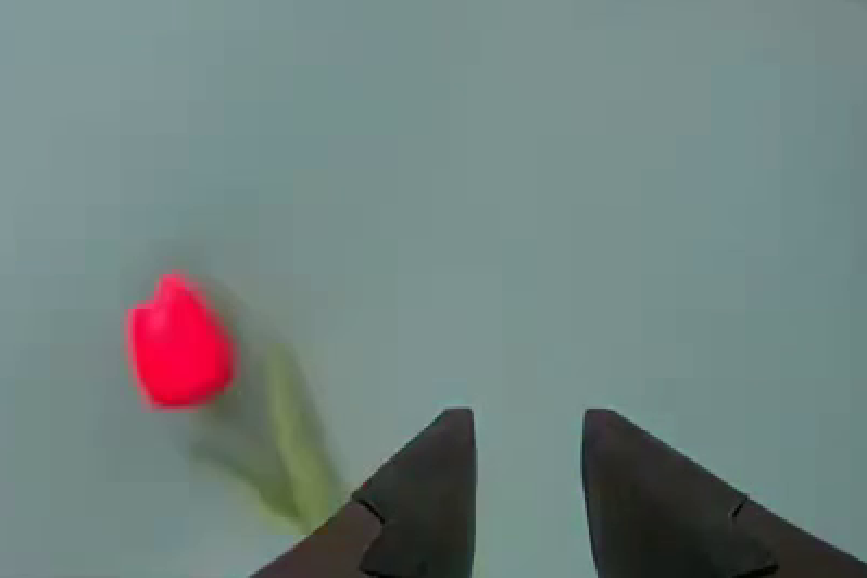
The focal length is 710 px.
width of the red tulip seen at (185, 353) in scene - 3.6 centimetres
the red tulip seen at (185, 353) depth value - 25.3 centimetres
